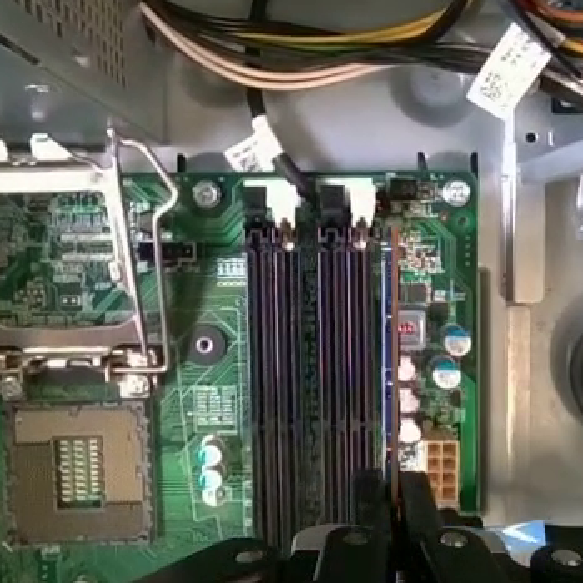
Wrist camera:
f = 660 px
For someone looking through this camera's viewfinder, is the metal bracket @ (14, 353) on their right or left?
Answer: Left
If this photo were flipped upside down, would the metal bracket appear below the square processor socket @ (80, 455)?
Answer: Yes
